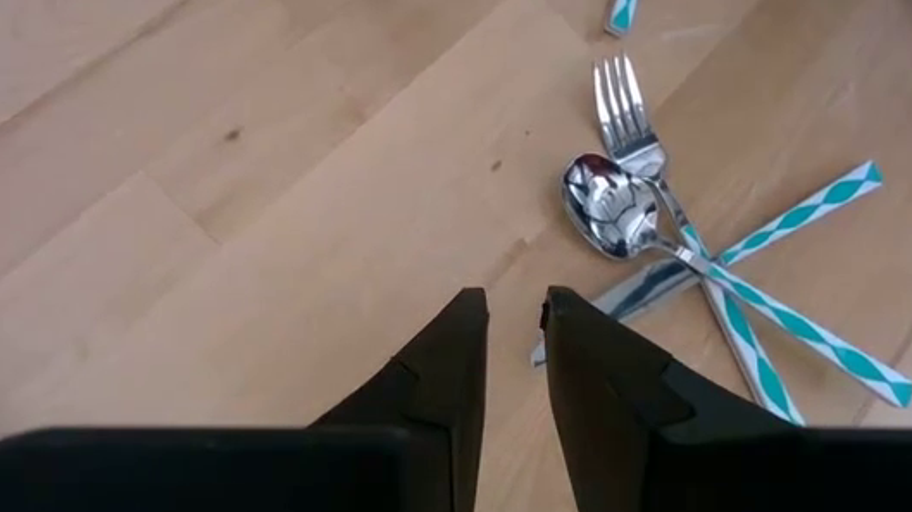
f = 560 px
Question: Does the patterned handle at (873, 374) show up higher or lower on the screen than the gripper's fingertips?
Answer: lower

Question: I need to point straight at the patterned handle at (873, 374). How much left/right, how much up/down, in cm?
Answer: right: 18.2 cm, down: 10.4 cm

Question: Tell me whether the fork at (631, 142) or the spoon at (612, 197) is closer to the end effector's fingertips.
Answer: the spoon

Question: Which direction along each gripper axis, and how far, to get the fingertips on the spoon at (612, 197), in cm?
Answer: right: 5.4 cm, down: 2.1 cm, forward: 14.3 cm

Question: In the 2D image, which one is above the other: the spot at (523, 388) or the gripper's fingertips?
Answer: the gripper's fingertips

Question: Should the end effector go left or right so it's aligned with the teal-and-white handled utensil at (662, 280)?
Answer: right

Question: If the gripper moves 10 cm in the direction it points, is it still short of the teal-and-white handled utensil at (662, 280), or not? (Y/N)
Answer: Y

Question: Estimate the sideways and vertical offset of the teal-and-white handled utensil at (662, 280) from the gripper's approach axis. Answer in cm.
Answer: right: 8.2 cm, down: 6.4 cm

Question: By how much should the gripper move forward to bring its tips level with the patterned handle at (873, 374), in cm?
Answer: 12.7 cm

